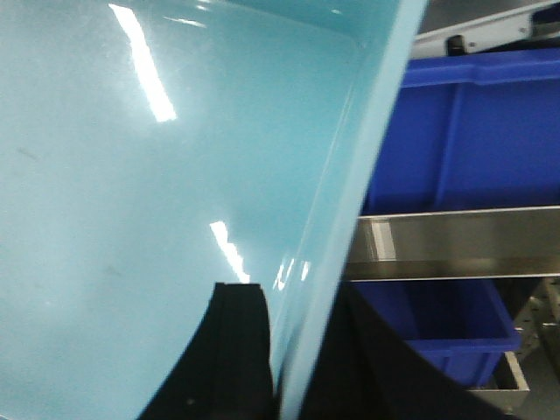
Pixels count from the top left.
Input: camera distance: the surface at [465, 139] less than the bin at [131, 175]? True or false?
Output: False
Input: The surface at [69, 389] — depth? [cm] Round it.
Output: ~19 centimeters
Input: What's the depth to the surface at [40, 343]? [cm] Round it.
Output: ~18 centimeters
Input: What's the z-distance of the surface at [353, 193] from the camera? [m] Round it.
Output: ~0.10 meters
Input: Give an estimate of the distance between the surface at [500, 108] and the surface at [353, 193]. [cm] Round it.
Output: ~33 centimeters
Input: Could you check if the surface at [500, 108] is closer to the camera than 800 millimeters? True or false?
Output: True
